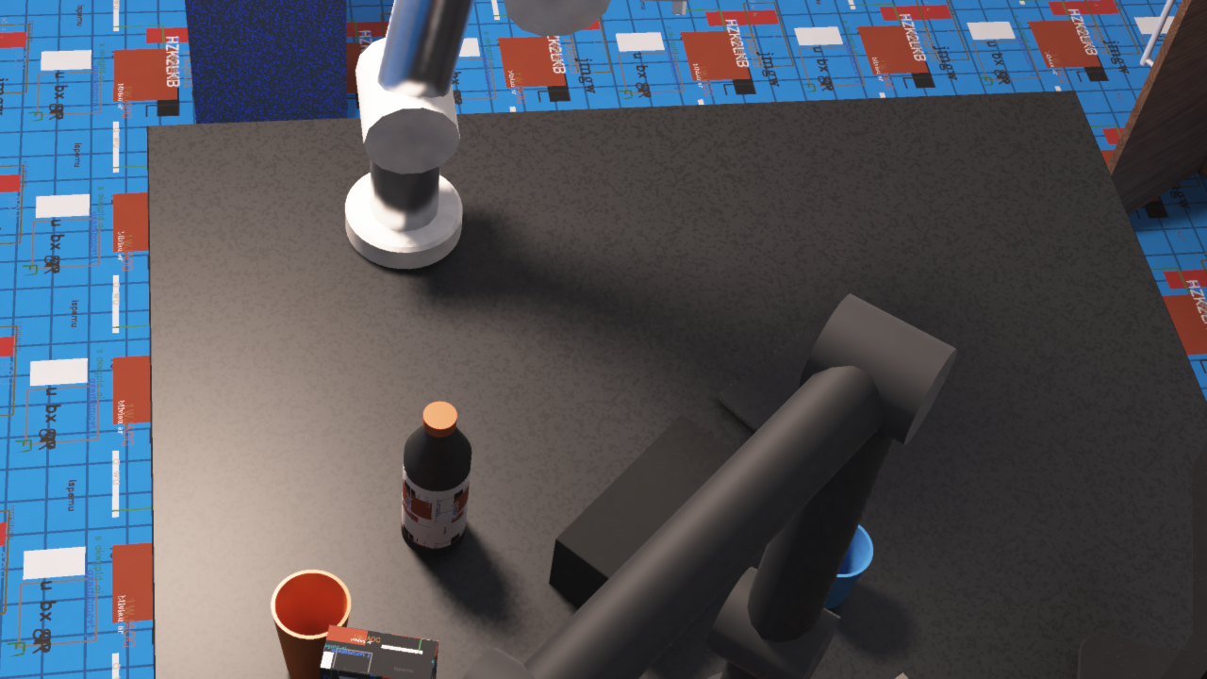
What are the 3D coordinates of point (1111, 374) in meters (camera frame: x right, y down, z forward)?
(0.545, 0.038, 2.040)

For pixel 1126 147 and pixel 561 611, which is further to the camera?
pixel 1126 147

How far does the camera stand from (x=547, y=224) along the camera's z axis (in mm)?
2089

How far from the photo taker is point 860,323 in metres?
1.33

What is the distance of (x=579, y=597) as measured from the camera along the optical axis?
5.858 feet

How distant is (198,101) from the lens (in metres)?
3.19

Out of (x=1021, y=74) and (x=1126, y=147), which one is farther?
(x=1021, y=74)

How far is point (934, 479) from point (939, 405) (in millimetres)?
95

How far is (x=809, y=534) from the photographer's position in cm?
144.4

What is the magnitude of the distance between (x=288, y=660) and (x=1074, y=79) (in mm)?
2355

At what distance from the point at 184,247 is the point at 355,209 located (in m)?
0.18

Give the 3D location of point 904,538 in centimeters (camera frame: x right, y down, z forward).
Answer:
(29.9, 19.8, 188.3)

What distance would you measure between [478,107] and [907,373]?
2155 millimetres

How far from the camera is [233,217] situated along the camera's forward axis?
6.726 feet

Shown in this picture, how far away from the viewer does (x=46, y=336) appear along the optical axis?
9.759ft

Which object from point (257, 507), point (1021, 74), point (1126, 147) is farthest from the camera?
point (1021, 74)

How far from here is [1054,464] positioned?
195.9 cm
